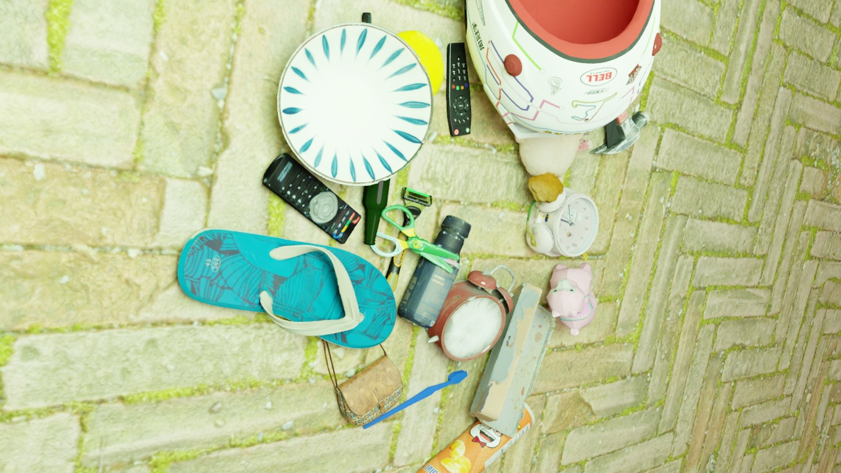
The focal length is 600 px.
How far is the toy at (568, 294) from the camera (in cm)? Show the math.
Edges: (573, 267), (573, 336)
Real span ≈ 11.1 cm
Span in pixels = 336 − 267 = 69 px
Distance = focal length × real span ÷ span in pixels = 600 × 11.1 ÷ 69 = 96.5 cm
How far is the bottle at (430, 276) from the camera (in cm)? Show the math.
Edges: (461, 219), (413, 323)
Real span ≈ 16.1 cm
Span in pixels = √((461 − 413)² + (323 − 219)²) = 115 px
Distance = focal length × real span ÷ span in pixels = 600 × 16.1 ÷ 115 = 84.0 cm
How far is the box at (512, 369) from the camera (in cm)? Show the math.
Edges: (540, 289), (490, 427)
Real span ≈ 22.9 cm
Span in pixels = √((540 − 490)² + (427 − 289)²) = 147 px
Distance = focal length × real span ÷ span in pixels = 600 × 22.9 ÷ 147 = 93.5 cm
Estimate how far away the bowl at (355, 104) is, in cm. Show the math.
Edges: (355, 22), (355, 185)
Real span ≈ 18.8 cm
Span in pixels = 185 − 22 = 163 px
Distance = focal length × real span ÷ span in pixels = 600 × 18.8 ÷ 163 = 69.2 cm
